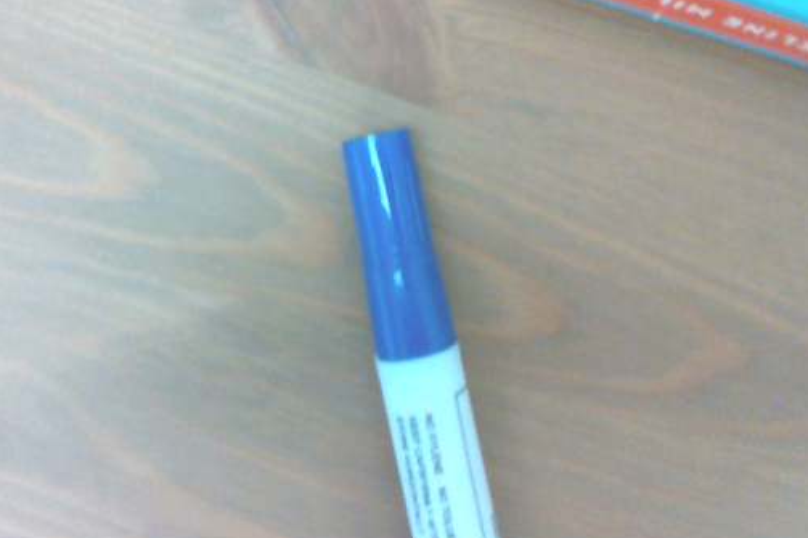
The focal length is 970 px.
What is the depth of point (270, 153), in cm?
18.5
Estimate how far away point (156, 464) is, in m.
0.191
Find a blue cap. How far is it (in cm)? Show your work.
Position in the image: (412, 325)
Endpoints: (378, 133), (418, 358)
Apparent span = √((418 - 378)² + (358 - 133)²) = 229 px
Real span ≈ 4.1 cm
Distance from the camera = focal length × real span / apparent span = 970 × 4.1 / 229 = 17.4 cm
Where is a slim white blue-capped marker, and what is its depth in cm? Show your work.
Position in the image: (420, 366)
Endpoints: (384, 399), (465, 382)
Apparent span = √((465 - 384)² + (399 - 382)²) = 83 px
Real span ≈ 1.5 cm
Distance from the camera = focal length × real span / apparent span = 970 × 1.5 / 83 = 17.5 cm
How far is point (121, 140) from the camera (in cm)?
18.3
